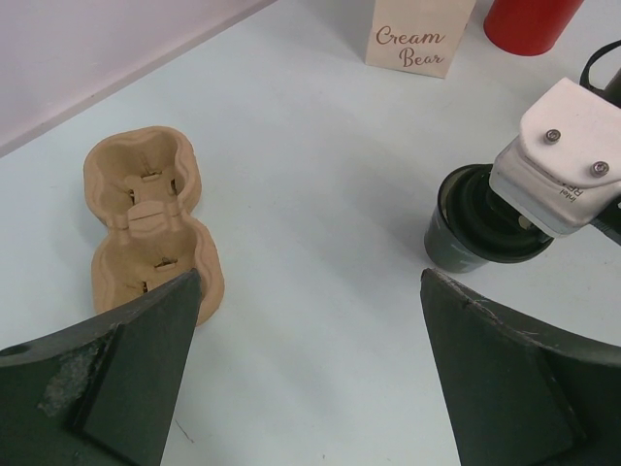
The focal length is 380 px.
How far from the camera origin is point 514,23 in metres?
0.51

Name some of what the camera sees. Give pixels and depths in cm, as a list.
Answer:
- carrier (147, 228): 34.1 cm

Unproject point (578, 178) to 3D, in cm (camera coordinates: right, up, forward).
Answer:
(9.8, 2.1, 13.9)

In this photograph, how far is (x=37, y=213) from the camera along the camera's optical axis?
414 mm

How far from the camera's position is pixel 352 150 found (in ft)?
1.50

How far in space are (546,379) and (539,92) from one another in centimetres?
55.4

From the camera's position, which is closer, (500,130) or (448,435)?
(448,435)

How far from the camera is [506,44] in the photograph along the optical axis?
0.53 m

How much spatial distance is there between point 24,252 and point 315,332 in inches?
12.42

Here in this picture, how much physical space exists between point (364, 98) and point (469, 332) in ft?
1.44

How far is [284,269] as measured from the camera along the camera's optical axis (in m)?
0.39

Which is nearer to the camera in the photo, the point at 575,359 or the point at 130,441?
the point at 575,359

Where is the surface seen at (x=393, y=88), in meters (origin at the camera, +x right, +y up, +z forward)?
(0.106, 0.195, 0.502)

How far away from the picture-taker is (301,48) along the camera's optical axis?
0.53 m

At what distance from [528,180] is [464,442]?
0.331 ft

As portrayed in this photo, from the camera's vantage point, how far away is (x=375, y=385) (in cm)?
34.8

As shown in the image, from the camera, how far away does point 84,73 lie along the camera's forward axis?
0.47 meters

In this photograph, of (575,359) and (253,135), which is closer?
(575,359)
